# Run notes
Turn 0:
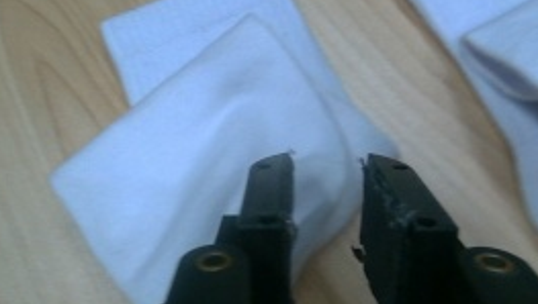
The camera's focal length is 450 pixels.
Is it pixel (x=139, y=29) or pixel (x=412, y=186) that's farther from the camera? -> Of the pair pixel (x=139, y=29) and pixel (x=412, y=186), the one farther out is pixel (x=139, y=29).
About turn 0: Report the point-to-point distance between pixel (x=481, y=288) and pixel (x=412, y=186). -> As the crow flies, pixel (x=481, y=288) to pixel (x=412, y=186) is 3 cm.
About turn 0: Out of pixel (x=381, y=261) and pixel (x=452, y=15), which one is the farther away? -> Between pixel (x=381, y=261) and pixel (x=452, y=15), the object deeper in the scene is pixel (x=452, y=15).
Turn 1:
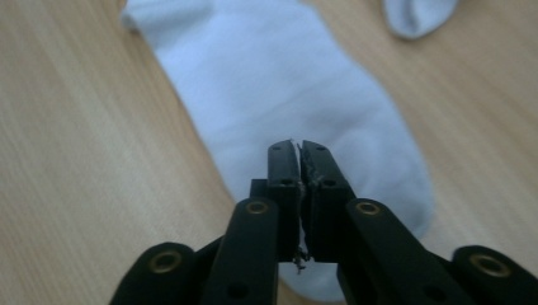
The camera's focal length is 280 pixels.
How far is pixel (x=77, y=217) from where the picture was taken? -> The depth of pixel (x=77, y=217) is 12 cm.
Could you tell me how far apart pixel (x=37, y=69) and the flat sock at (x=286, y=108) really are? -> Straight-line distance, pixel (x=37, y=69) to the flat sock at (x=286, y=108): 12 cm.
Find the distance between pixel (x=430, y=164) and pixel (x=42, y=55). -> Taking depth into account, pixel (x=430, y=164) and pixel (x=42, y=55) are 20 cm apart.
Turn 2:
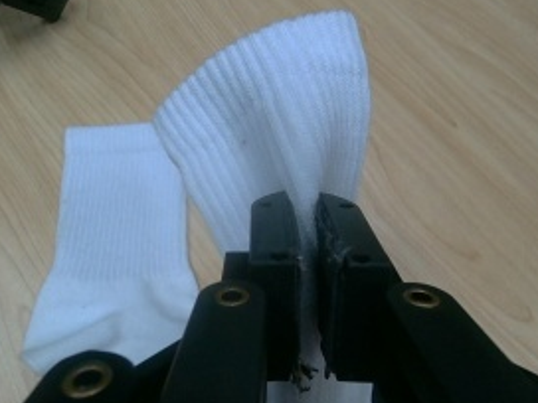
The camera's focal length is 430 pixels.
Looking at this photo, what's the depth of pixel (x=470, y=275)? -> The camera sees pixel (x=470, y=275) at a depth of 25 cm.
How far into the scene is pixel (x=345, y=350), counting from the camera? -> From where the picture was taken, pixel (x=345, y=350) is about 8 cm away.
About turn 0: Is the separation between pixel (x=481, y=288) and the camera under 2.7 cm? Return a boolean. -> False
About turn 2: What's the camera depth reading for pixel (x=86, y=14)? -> The distance from the camera to pixel (x=86, y=14) comes out to 31 cm.
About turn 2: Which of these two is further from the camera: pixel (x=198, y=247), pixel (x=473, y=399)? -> For pixel (x=198, y=247) versus pixel (x=473, y=399), the deeper object is pixel (x=198, y=247).
